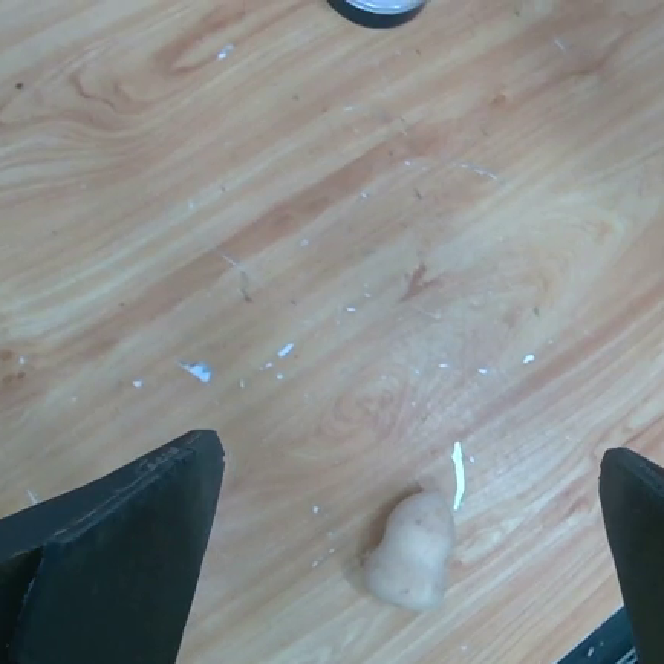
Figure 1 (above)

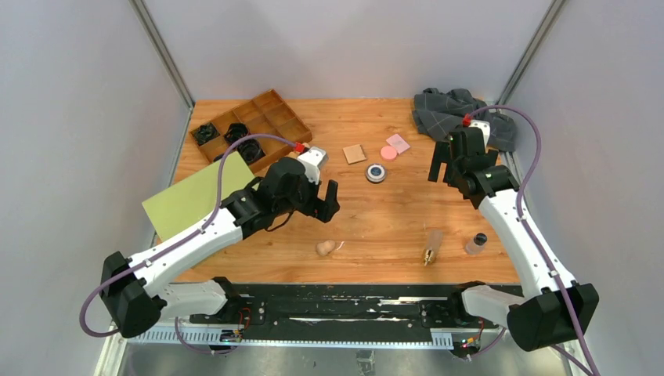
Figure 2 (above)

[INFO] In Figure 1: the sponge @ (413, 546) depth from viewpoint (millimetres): 296
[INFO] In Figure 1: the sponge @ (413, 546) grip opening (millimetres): 32
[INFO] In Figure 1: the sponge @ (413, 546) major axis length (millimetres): 53
